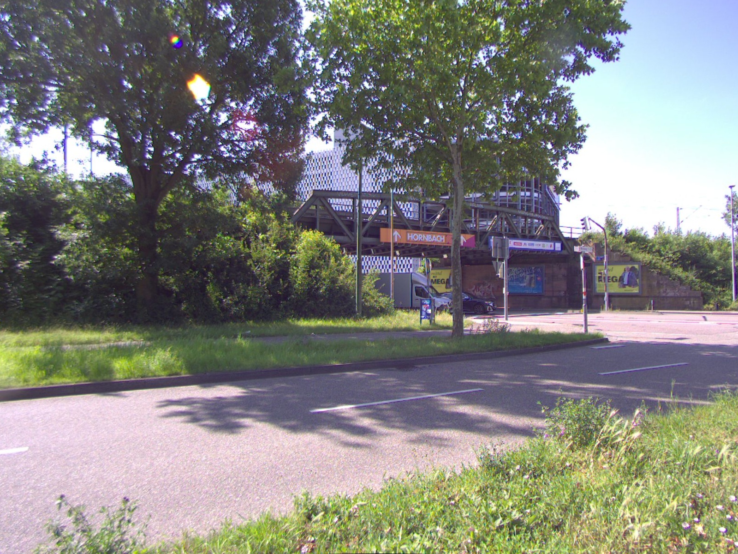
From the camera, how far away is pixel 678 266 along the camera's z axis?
41086mm

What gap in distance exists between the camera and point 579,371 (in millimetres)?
8623

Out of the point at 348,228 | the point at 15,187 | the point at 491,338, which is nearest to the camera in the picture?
the point at 491,338

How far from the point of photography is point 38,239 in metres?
20.6

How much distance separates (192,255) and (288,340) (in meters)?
9.54

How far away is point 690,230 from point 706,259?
34.5 ft

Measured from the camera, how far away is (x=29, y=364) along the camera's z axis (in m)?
7.83

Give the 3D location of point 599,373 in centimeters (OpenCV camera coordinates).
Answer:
(431, 173, 838)

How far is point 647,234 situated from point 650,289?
6.67m

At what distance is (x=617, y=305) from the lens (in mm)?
34380

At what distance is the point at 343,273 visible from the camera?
82.8 ft

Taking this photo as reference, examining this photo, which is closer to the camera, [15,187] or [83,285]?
[83,285]

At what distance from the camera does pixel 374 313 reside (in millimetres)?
21364

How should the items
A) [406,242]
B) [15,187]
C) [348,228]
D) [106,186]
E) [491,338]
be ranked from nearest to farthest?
[491,338] < [106,186] < [15,187] < [348,228] < [406,242]

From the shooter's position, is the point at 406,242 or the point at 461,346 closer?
the point at 461,346

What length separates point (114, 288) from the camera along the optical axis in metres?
19.6

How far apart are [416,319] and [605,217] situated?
3398 centimetres

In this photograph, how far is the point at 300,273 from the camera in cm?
2269

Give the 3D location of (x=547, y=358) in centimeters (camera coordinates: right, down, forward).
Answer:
(426, 185, 1074)

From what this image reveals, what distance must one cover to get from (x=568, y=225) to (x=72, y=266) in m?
40.9

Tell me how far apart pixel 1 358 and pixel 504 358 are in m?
9.91

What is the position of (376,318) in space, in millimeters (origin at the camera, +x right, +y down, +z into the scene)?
(359, 1795, 20621)
